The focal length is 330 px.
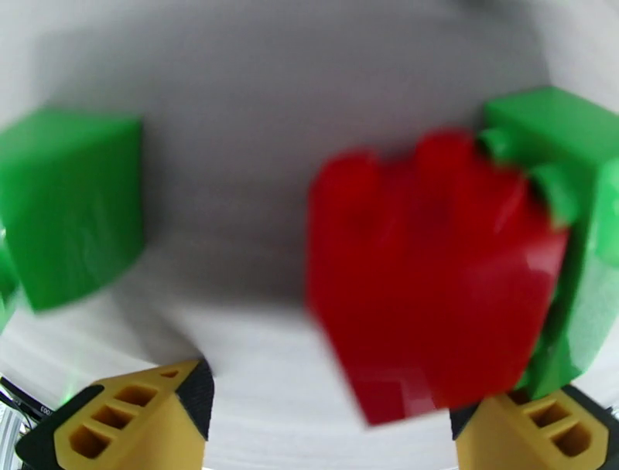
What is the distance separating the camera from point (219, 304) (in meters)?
0.075

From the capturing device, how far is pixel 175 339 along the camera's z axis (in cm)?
8.2

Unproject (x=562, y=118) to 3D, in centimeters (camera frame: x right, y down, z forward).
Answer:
(3.9, -1.8, 3.8)

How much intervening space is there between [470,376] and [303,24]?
62 millimetres

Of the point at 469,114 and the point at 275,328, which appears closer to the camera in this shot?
the point at 469,114

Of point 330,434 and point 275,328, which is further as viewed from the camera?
point 330,434

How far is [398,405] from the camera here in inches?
1.87

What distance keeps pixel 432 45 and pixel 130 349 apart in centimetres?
11.4

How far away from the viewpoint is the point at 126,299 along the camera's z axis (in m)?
0.074

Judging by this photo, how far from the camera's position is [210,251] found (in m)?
0.067

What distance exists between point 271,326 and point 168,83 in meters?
0.061

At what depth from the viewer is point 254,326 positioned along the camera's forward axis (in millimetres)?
79

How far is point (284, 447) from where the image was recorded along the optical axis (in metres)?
0.129

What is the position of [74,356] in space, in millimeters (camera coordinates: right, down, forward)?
(-98, 51, 92)

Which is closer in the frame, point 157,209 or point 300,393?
point 157,209

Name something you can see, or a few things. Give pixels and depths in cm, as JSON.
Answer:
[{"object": "green block", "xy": [69, 208], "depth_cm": 3.9}, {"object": "green brick", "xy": [576, 177], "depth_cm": 3.2}, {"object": "red brick", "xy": [433, 279], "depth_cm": 3.6}]

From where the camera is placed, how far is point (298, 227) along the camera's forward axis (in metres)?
0.064

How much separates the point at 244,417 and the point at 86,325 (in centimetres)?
6.9
